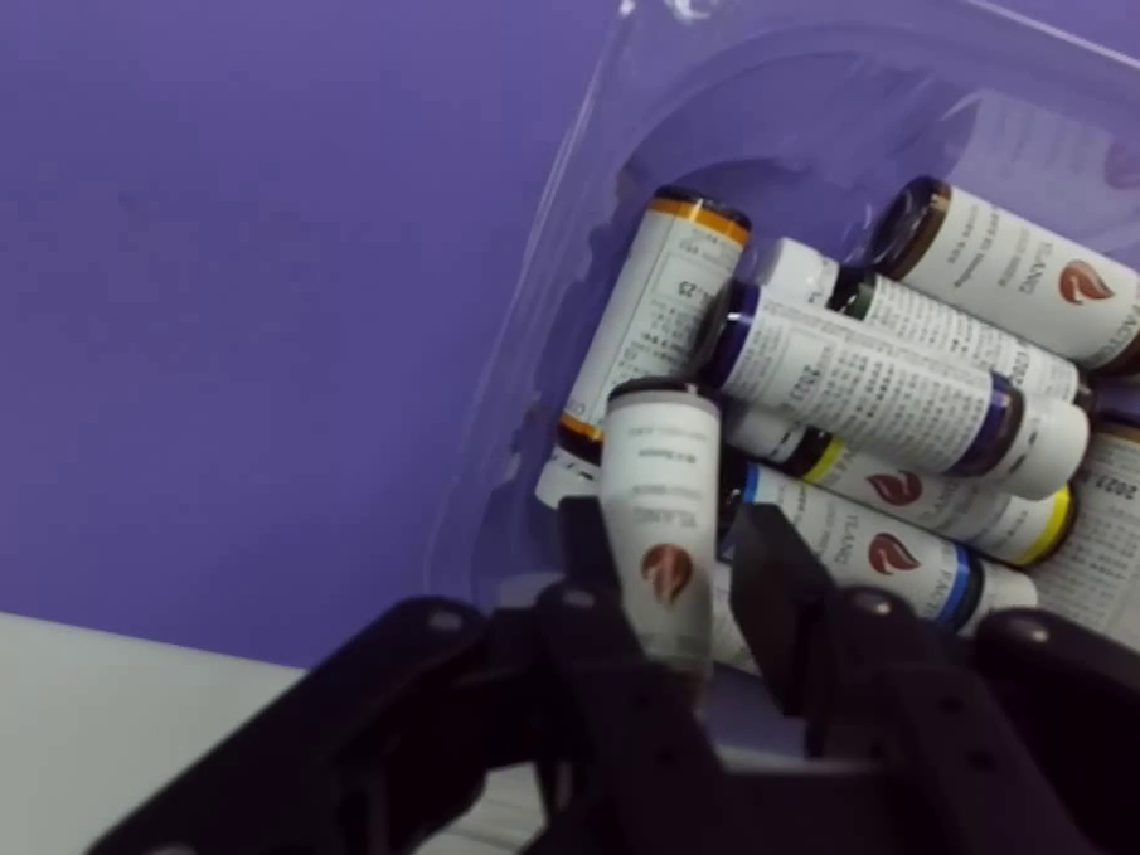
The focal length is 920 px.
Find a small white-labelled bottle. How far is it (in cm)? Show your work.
Location: (1013, 526)
Edge pixels: (742, 451), (1069, 532)
Size in pixels = sqrt((1069 - 742)^2 + (532 - 451)^2) = 337 px
True size: about 7.5 cm
Distance = focal length * true size / size in pixels = 920 * 7.5 / 337 = 20.5 cm
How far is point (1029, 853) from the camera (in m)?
0.074
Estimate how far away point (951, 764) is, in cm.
8.8
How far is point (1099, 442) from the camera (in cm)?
21.5
